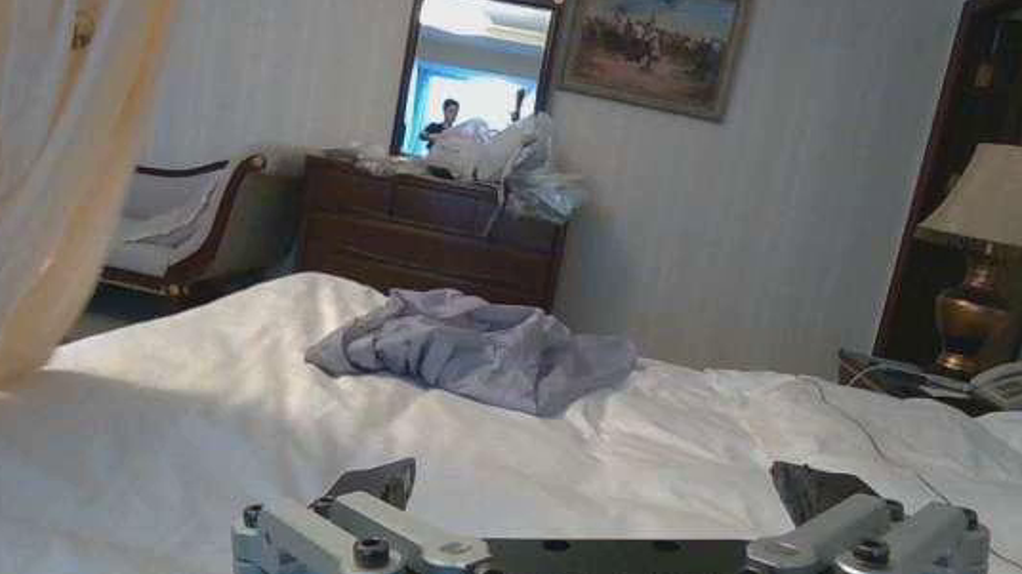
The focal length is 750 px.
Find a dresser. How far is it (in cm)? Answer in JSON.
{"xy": [382, 231], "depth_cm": 322.5}
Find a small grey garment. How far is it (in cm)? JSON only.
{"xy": [510, 355], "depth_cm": 124.3}
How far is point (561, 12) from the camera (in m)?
3.503
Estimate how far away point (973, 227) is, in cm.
219.6
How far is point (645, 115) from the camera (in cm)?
358.3
